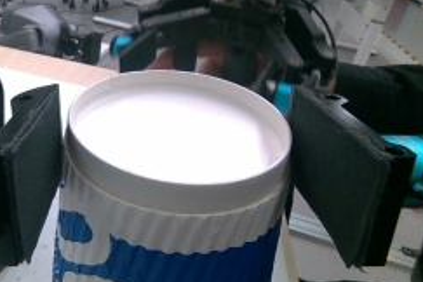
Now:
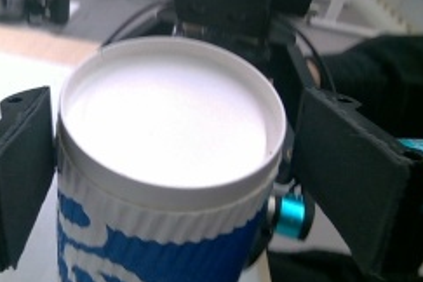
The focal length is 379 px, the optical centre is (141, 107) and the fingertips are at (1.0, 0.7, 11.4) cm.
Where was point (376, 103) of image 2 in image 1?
[389, 115]
